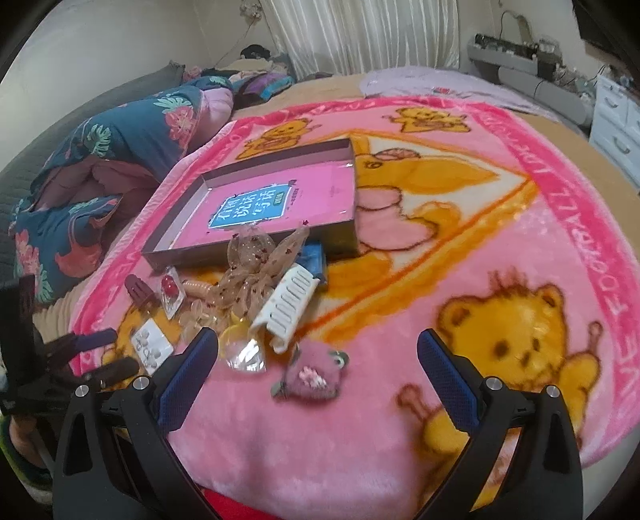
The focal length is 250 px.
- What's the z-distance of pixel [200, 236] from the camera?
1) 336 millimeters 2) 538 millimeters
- 1
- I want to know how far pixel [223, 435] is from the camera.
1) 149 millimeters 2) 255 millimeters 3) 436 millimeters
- 1
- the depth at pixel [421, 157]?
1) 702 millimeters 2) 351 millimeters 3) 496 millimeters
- 2
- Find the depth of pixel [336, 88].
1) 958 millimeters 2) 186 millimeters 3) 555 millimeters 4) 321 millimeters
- 1
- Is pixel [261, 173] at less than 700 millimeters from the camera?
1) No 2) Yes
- 2
